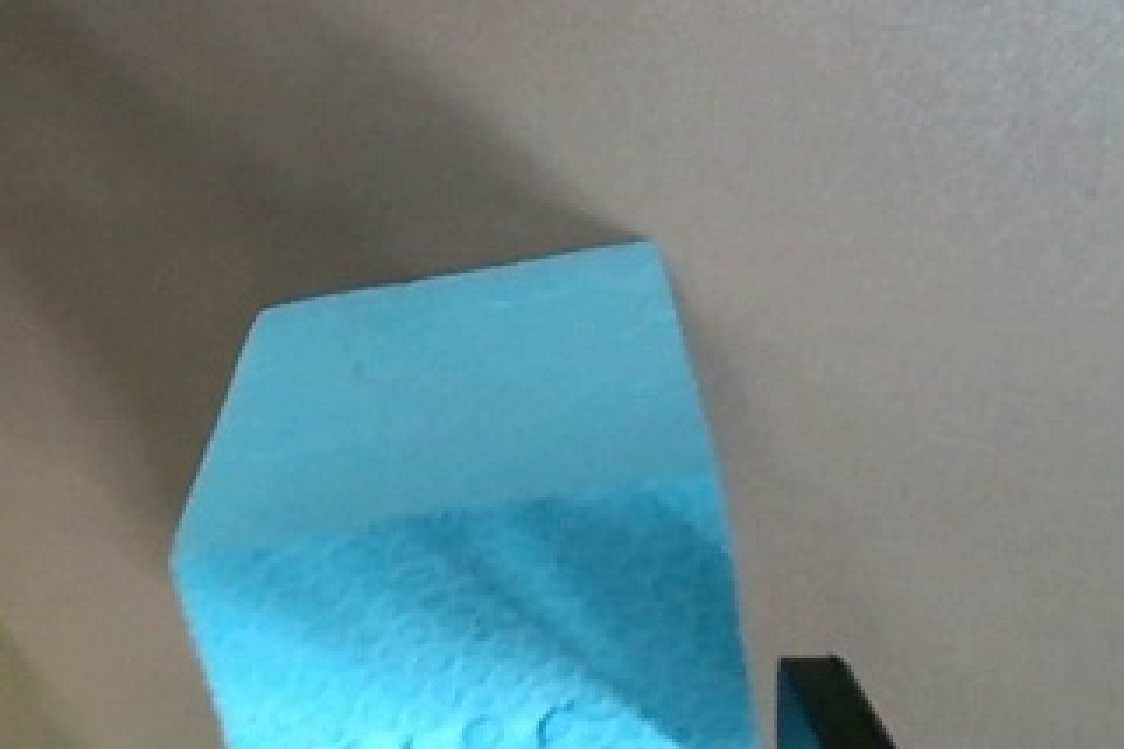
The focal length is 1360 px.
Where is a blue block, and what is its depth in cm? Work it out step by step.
Location: (456, 558)
Endpoints: (199, 656), (730, 561)
Apparent span = sqrt((730 - 199)**2 + (656 - 561)**2) = 539 px
Real span ~ 5.7 cm
Distance = focal length * real span / apparent span = 1360 * 5.7 / 539 = 14.4 cm
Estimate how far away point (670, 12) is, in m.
0.181
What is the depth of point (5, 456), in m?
0.206
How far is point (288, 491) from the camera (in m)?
0.149
